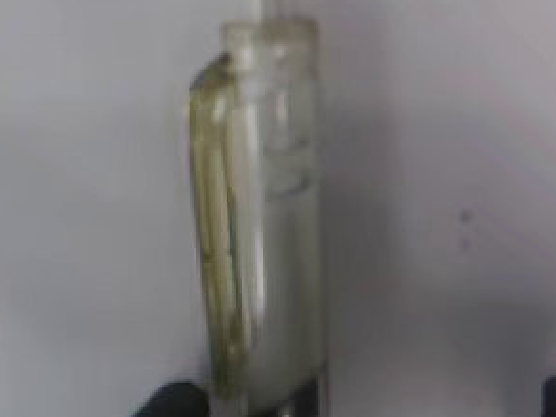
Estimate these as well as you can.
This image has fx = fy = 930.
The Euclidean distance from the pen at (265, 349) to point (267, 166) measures 2 cm.
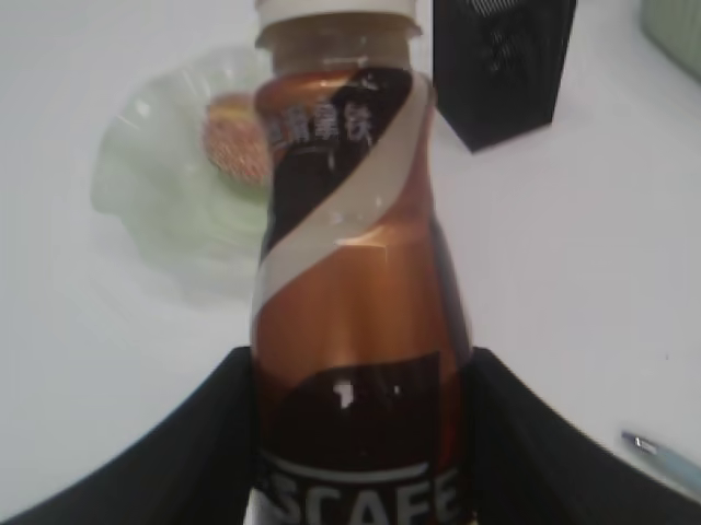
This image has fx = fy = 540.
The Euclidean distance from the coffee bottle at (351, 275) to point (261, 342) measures 2 cm.
